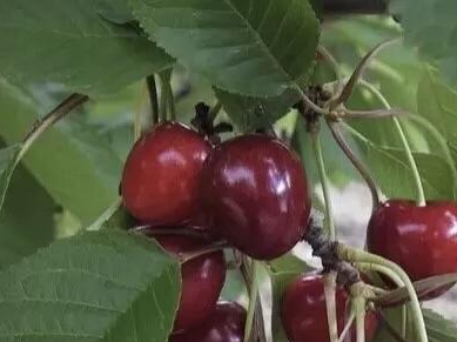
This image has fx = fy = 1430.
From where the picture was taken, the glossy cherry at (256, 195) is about 271 mm away.
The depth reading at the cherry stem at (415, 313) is 276 mm.
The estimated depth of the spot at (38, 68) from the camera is 272 mm.
